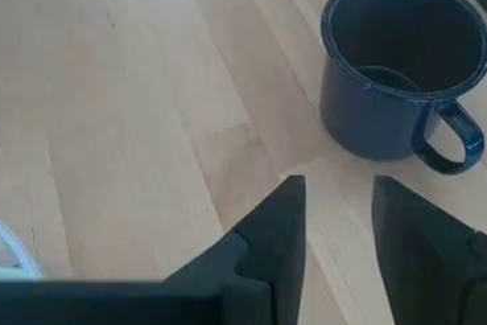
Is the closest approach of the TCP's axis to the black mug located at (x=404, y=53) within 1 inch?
No
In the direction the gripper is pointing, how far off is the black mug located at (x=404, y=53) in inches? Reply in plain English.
9.0 inches ahead.
